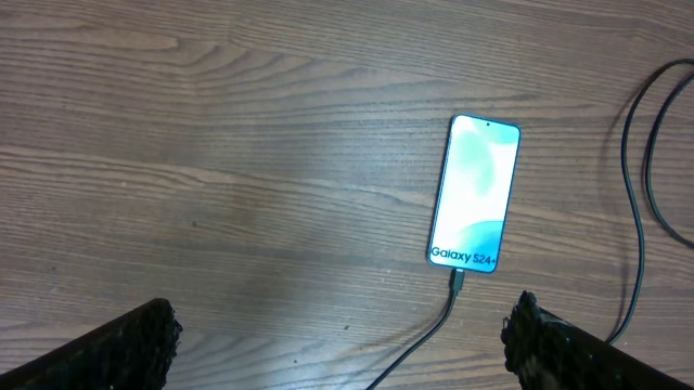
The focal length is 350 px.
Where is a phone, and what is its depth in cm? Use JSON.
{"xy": [483, 139], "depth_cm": 36.4}
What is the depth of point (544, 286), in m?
0.384
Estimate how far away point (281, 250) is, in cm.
35.3
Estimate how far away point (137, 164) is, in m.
0.337
